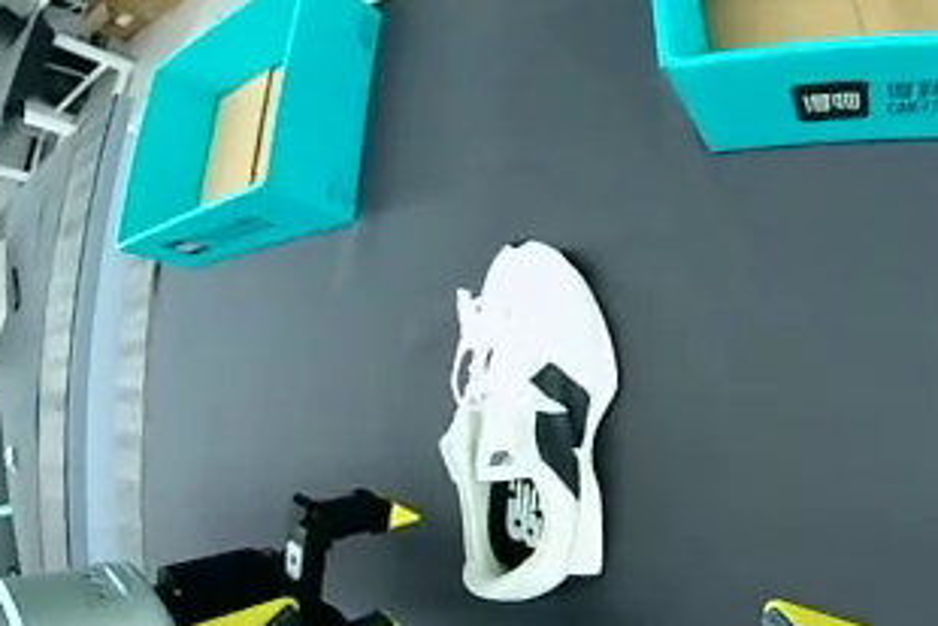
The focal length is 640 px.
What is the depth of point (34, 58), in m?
2.225
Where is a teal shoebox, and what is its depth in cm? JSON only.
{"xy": [310, 31], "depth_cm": 60.2}
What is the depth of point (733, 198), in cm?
48.9
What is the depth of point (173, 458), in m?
0.844
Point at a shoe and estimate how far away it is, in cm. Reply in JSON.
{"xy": [537, 379], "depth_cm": 48.9}
